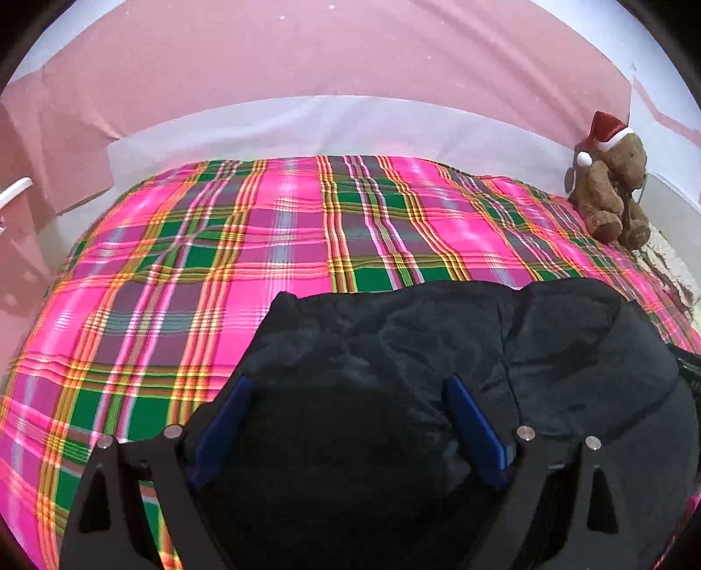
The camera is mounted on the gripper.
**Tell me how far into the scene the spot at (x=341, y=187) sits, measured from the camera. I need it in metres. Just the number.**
0.426

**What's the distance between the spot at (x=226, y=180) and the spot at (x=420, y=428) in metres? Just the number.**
0.499

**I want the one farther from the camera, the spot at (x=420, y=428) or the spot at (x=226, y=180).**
spot at (x=226, y=180)

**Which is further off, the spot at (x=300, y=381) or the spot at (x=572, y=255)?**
spot at (x=572, y=255)

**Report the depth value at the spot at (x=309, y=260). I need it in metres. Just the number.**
0.296

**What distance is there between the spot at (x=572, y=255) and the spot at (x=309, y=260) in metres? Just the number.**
0.492

